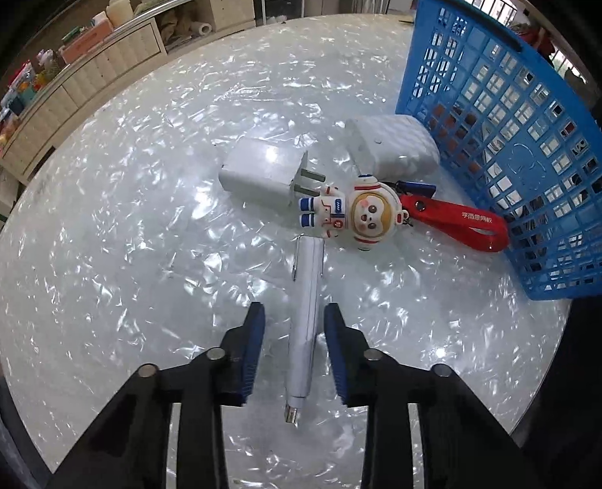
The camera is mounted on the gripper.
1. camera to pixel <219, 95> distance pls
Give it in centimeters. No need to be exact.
20 centimeters
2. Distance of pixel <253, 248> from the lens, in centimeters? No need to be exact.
15 centimeters
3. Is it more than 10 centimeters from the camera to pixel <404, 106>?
Yes
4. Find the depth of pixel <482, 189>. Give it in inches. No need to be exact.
6 inches
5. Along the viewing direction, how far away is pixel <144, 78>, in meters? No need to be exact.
0.22 meters
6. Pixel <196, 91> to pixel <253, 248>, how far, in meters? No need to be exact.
0.20 meters
